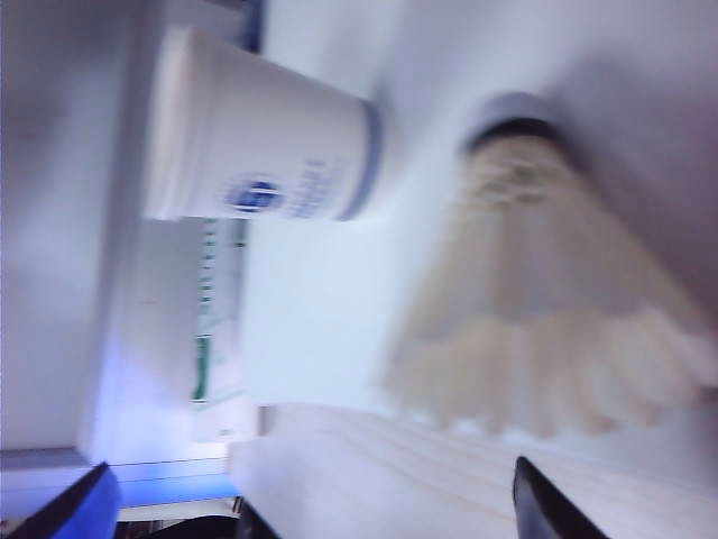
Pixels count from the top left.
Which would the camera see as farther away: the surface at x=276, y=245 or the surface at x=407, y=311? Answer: The surface at x=276, y=245
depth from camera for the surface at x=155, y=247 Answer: 23.5 inches
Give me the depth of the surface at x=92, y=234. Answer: 23.3 inches
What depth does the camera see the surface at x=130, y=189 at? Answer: 23.3 inches
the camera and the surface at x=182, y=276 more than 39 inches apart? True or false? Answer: False
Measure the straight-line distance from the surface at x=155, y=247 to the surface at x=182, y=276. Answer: 1.8 inches
